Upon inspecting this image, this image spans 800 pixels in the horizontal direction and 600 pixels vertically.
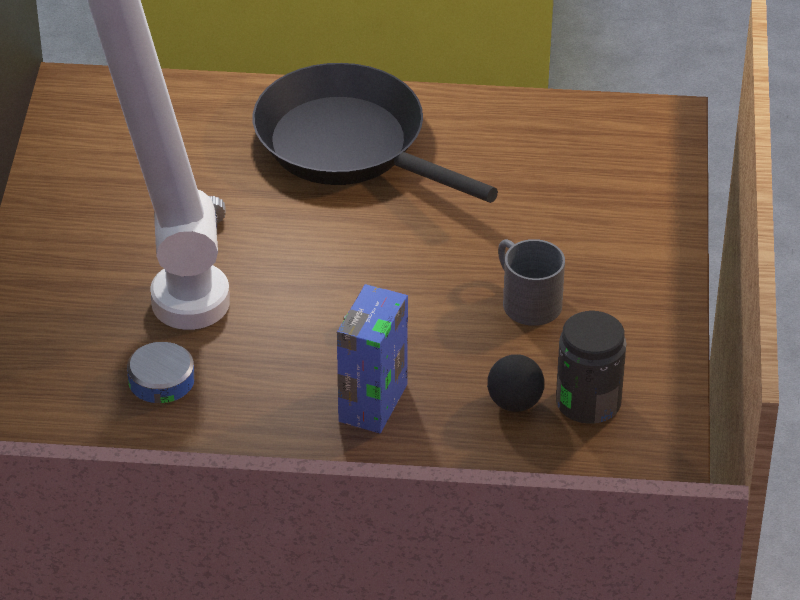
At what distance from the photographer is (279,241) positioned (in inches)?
143.49

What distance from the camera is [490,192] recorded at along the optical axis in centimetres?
361.1

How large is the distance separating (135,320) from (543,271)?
54.3 cm

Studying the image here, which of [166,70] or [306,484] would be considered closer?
[306,484]

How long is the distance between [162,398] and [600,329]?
56.3 centimetres

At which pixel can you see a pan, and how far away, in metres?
[348, 127], 3.814 metres

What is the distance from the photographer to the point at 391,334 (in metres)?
3.312

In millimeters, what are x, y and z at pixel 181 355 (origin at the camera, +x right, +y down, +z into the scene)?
(-280, 71, 3435)

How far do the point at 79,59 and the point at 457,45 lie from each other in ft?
2.424

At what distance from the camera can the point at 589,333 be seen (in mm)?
3332

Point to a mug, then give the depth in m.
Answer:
[532, 280], 3.471 m

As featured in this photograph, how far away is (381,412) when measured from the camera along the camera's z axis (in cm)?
336.1

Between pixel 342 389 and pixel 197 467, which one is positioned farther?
pixel 342 389

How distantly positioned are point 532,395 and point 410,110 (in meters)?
0.600

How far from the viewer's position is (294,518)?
9.549 ft

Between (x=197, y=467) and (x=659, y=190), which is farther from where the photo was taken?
(x=659, y=190)

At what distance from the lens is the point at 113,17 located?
3.179 meters

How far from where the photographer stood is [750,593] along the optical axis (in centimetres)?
342.5

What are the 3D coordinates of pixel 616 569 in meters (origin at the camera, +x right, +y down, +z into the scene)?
(0.236, 0.294, 2.926)
